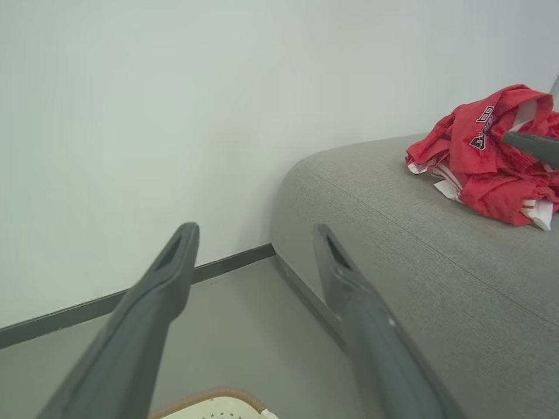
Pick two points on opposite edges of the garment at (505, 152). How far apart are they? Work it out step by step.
Actual size ≈ 17.9 cm
Edge pixels: (483, 214), (528, 88)
Size in the image = √((528 − 483)² + (214 − 88)²) = 134 px
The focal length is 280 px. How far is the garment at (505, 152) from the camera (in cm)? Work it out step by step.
Depth = focal length × actual size / size in the image = 280 × 17.9 / 134 = 37.4 cm
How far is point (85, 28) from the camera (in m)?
0.374
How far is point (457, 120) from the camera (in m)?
0.424
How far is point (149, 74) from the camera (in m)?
0.441
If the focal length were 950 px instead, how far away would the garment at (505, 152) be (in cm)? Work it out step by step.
Depth = focal length × actual size / size in the image = 950 × 17.9 / 134 = 126.9 cm
